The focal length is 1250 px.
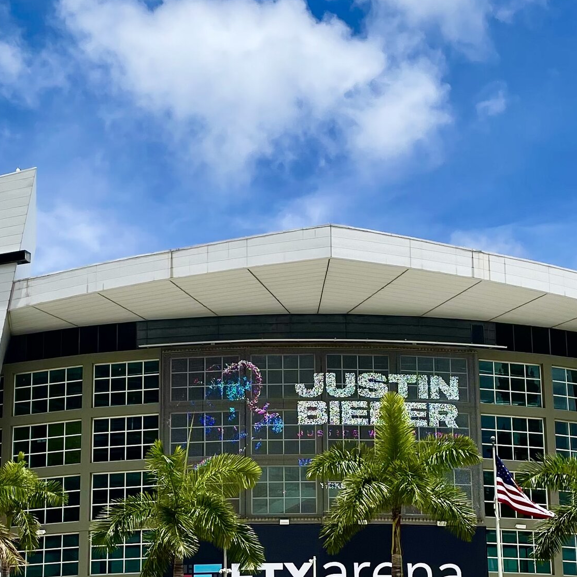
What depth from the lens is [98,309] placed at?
76.0 meters

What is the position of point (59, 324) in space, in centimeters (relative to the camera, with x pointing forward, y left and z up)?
(7892, 1446, -229)

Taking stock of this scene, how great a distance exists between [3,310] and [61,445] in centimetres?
908

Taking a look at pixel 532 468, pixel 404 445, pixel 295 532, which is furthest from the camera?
pixel 295 532

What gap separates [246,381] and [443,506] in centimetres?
3946

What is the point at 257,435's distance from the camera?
73470 mm

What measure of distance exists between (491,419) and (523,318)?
268 inches

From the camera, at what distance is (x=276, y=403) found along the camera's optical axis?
74028 millimetres

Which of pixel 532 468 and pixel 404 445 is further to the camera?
pixel 532 468

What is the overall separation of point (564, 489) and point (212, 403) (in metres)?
36.3

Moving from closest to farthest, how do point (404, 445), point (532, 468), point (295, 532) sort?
point (404, 445)
point (532, 468)
point (295, 532)

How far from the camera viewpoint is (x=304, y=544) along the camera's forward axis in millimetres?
68304

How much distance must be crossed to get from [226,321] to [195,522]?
3911 cm

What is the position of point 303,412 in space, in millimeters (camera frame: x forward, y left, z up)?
(73581, -893, -7342)

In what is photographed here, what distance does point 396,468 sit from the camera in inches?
1424

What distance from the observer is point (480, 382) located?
77.2m

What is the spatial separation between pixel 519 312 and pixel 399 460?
140ft

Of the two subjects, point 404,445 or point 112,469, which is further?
point 112,469

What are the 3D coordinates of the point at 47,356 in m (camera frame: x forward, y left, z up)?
(79.04, 15.32, -4.33)

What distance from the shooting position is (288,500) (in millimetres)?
71691

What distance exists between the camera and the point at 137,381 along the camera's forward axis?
76.6 m

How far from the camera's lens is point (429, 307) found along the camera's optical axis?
7671cm

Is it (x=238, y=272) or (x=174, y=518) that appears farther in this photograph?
(x=238, y=272)
